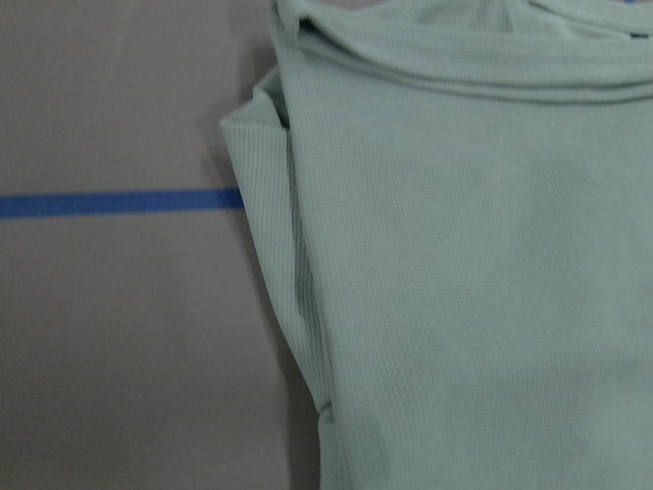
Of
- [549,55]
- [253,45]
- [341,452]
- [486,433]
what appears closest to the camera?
[341,452]

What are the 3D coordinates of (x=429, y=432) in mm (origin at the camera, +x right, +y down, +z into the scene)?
(42, 75, 194)

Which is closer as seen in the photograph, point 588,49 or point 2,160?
point 2,160

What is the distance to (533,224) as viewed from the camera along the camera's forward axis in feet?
0.793

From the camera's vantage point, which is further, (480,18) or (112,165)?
(480,18)

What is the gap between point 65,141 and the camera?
8.01 inches

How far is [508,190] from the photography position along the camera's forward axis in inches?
9.66

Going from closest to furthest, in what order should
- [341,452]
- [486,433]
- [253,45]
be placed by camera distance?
[341,452] < [486,433] < [253,45]

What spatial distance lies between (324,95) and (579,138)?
5.87 inches

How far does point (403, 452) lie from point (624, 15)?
1.016ft

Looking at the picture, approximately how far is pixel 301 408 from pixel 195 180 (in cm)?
11.1

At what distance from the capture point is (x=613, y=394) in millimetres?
228

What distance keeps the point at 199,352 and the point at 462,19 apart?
0.739ft

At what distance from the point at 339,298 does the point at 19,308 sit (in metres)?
0.125

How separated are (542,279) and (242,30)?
192mm

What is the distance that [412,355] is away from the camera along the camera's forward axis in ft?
0.654

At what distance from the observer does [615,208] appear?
0.842ft

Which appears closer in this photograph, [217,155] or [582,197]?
[217,155]

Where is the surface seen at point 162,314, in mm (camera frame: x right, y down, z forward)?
(-69, 28, 198)

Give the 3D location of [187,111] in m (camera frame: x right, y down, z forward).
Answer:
(-0.065, -0.063, 0.220)

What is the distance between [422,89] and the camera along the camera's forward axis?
0.815 feet

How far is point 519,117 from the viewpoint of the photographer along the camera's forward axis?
26.3cm

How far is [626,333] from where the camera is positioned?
0.767ft
